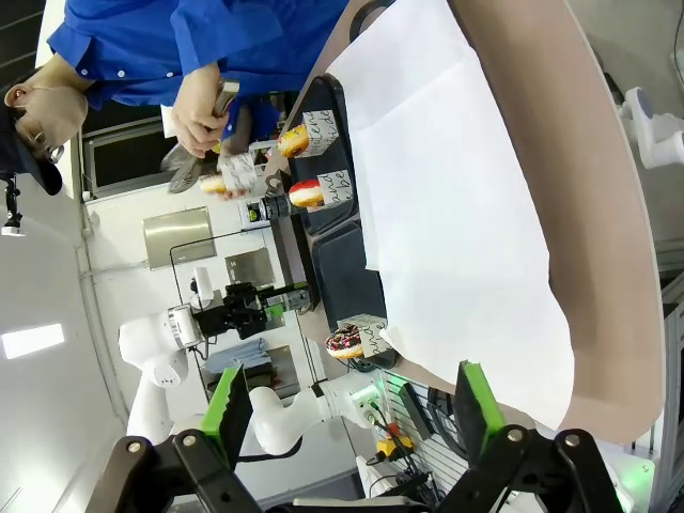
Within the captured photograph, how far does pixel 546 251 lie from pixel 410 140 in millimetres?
217

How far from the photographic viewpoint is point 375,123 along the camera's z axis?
0.499m

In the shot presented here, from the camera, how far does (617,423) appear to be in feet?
0.894

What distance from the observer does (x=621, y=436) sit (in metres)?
0.267

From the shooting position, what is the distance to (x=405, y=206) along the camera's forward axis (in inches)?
18.52

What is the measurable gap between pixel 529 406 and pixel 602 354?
0.089 meters

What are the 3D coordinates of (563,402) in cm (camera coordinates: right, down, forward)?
(19.8, 11.6, 28.6)

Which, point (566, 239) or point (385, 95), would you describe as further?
point (385, 95)

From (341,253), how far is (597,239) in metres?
0.493

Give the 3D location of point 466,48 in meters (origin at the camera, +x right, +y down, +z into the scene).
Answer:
(0.122, -0.206, 0.312)

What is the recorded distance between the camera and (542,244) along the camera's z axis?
0.957 ft

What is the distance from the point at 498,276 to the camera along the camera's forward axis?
35.3 centimetres

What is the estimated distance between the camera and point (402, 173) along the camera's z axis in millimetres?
462

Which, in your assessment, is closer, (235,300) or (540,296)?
(540,296)

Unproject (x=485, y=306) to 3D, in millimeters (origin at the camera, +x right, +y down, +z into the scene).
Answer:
(153, 38, 379)

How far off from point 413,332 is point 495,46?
36.7 cm

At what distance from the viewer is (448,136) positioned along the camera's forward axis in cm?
37.6

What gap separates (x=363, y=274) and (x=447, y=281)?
0.779 feet

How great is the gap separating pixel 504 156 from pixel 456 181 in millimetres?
73

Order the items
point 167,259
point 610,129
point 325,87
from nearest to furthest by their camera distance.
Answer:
point 610,129, point 325,87, point 167,259

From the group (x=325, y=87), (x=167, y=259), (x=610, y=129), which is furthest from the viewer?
(x=167, y=259)

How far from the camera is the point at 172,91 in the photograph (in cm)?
67.8

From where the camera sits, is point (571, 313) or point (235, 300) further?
point (235, 300)
